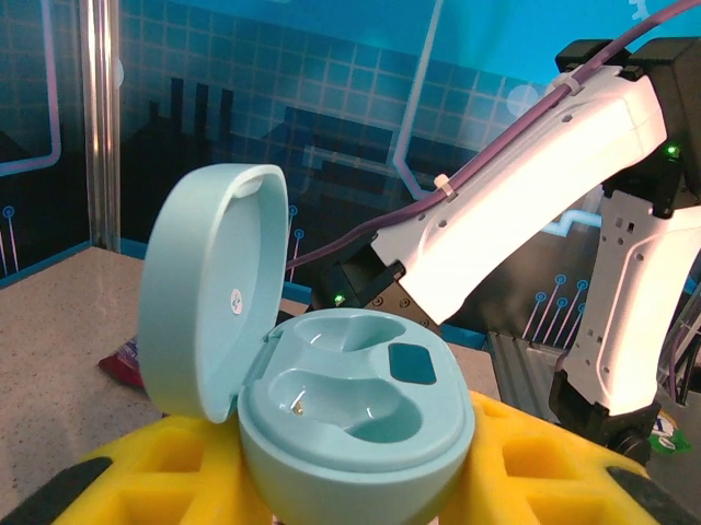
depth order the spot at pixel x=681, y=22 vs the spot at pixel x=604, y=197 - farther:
the spot at pixel x=681, y=22
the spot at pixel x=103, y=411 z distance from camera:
43.5 cm
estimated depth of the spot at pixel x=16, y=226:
62.9 cm
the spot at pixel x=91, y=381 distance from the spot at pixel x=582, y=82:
53.5 cm
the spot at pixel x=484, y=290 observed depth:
72.4 cm
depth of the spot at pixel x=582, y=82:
25.6 cm
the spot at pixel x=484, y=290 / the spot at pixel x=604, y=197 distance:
41.0 cm
